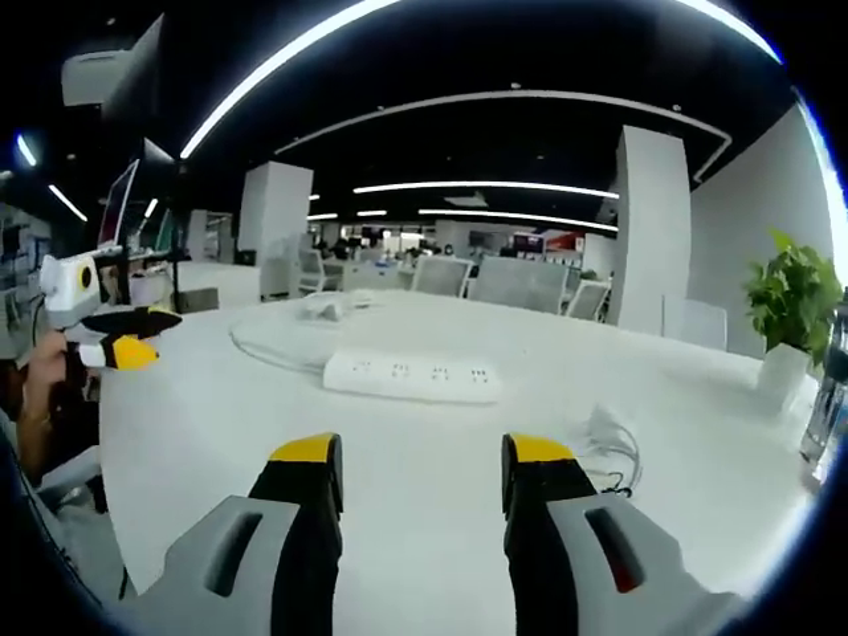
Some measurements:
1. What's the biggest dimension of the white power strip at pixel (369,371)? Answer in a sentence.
In the real world, the longest dimension of the white power strip at pixel (369,371) is about 20.0 cm.
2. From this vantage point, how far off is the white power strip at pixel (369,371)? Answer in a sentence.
From where the picture was taken, the white power strip at pixel (369,371) is about 30.7 cm away.
